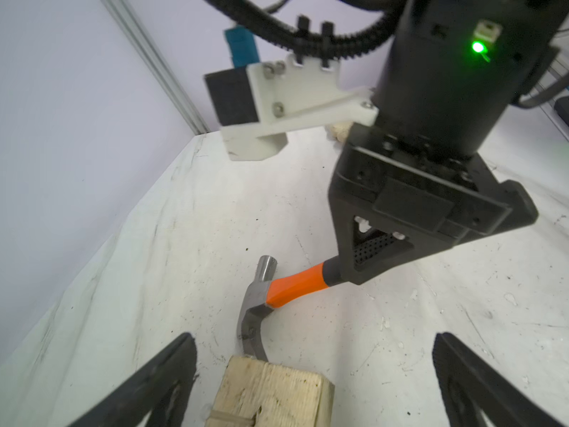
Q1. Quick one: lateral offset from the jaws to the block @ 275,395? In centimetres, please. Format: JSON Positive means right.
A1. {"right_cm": -3.0}

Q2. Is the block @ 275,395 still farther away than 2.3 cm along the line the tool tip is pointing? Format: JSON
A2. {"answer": true}

